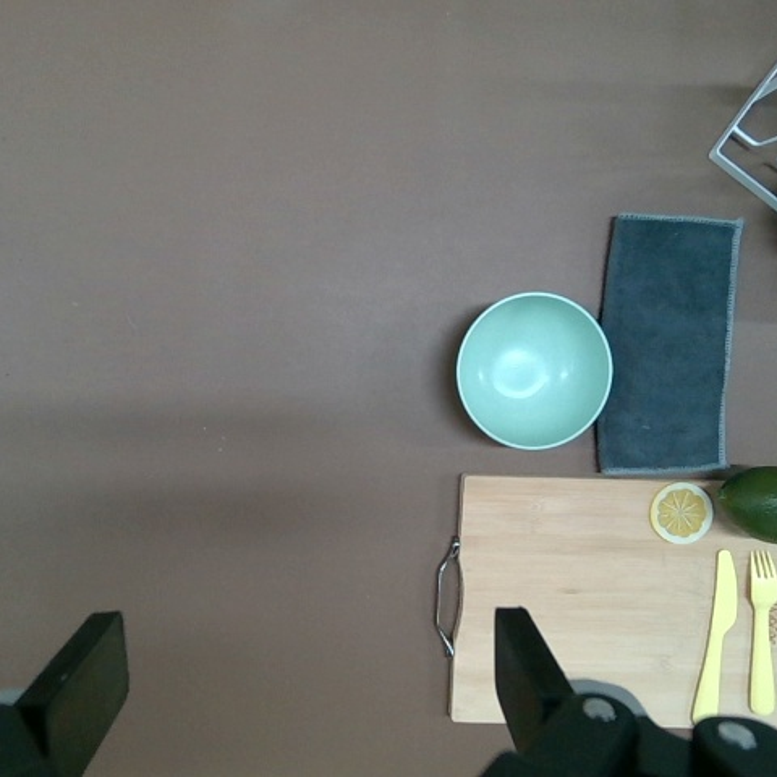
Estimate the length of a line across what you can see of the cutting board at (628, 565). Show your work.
Physical span ≈ 19.8 cm
Edges: (626, 689), (631, 480)
Span in the image = √((631 − 626)² + (689 − 480)²) = 209 px
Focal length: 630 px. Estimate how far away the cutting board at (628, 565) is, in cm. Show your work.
Distance from the camera = focal length × physical span / span in the image = 630 × 19.8 / 209 = 59.7 cm
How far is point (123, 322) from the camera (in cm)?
57.1
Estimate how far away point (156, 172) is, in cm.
56.4
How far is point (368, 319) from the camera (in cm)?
57.6
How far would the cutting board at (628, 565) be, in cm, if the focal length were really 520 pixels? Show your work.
Distance from the camera = focal length × physical span / span in the image = 520 × 19.8 / 209 = 49.3 cm
